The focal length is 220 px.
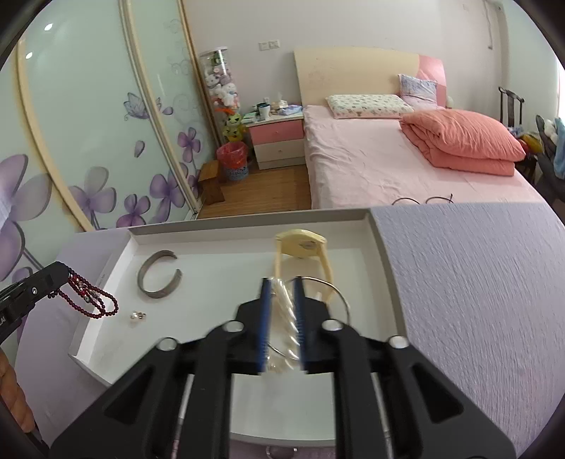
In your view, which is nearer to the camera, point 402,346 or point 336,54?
point 402,346

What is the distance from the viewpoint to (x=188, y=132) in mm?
1501

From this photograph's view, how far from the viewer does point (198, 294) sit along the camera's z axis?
0.690 feet

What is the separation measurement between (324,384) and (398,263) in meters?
0.14

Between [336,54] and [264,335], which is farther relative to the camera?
[336,54]

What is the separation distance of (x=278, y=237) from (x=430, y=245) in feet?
0.57

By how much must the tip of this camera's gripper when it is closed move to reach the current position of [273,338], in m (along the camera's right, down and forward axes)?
(-0.008, 0.055, 0.037)

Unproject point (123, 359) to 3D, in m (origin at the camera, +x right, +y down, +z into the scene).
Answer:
(-0.170, 0.141, 0.156)

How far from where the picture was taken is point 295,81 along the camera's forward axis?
1.64m

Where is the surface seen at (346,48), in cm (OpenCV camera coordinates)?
(55.9, -155.9, 133.5)

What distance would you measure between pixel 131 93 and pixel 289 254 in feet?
4.43

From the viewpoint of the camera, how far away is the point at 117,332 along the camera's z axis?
0.18m

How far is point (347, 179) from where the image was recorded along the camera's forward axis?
85.4cm

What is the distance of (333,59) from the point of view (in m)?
1.42

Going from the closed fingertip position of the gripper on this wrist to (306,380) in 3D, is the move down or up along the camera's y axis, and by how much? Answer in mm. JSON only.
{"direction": "down", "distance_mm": 80}

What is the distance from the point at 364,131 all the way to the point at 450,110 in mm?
603

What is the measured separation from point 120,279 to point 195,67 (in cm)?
206.1

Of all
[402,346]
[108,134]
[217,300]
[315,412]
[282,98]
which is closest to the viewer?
[402,346]

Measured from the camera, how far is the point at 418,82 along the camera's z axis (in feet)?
4.34

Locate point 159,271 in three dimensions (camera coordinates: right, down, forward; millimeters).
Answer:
(-154, 53, 240)

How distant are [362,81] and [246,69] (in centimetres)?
105.0

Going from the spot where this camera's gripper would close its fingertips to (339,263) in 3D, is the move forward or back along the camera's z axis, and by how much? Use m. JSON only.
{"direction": "forward", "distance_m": 0.083}

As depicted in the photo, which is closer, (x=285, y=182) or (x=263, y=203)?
(x=263, y=203)

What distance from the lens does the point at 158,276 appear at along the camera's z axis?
9.23 inches

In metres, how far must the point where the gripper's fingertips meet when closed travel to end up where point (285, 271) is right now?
0.09

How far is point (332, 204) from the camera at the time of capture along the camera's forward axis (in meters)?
0.77

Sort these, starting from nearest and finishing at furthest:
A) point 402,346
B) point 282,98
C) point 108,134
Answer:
1. point 402,346
2. point 108,134
3. point 282,98
